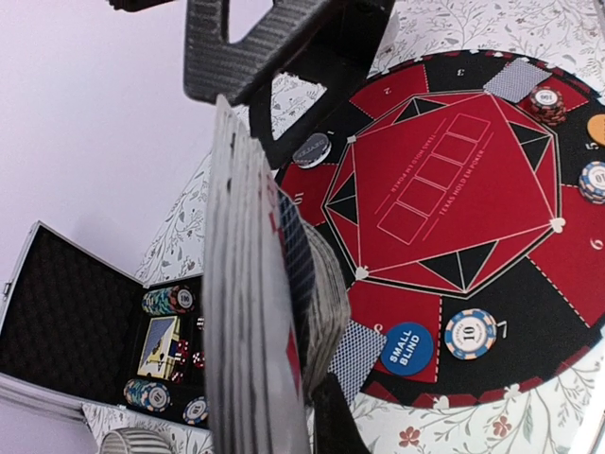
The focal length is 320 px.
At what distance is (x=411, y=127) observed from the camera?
388mm

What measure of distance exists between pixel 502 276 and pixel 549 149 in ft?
0.504

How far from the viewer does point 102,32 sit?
17.48 inches

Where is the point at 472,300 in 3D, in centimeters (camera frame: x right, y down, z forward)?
(15.0, 6.8, 24.9)

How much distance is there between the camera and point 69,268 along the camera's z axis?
0.357 meters

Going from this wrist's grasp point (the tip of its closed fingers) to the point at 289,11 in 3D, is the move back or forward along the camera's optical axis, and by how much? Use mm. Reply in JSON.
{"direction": "back", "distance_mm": 28}

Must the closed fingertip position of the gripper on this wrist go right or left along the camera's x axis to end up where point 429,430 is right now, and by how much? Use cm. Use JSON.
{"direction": "right", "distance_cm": 10.6}

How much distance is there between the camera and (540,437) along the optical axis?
0.160 m

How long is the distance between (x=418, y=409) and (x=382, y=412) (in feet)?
0.106

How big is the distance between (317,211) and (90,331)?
1.165ft

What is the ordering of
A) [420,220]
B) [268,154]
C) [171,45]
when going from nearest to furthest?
[268,154] < [420,220] < [171,45]

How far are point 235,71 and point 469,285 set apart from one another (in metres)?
0.267

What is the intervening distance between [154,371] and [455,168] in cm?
45.1

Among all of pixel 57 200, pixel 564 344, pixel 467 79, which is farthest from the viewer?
pixel 57 200

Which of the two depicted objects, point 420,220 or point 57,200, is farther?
point 57,200

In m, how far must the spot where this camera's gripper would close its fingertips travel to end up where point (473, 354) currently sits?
0.182

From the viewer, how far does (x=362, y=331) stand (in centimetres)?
28.9

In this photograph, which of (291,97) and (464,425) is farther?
(291,97)

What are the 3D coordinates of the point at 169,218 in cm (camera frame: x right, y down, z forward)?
(-26.3, -1.0, 61.5)

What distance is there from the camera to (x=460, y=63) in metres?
0.398

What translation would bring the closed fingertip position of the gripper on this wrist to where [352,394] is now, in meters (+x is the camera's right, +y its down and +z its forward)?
(0.046, 0.102, 0.165)

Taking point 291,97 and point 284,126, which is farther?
point 291,97

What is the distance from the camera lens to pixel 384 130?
41.3 centimetres

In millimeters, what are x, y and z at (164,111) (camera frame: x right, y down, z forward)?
(-268, -222, 576)

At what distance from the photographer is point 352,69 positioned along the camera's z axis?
0.158 metres

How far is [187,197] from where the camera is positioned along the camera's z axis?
2.018 ft

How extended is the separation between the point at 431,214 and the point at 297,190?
19.4 centimetres
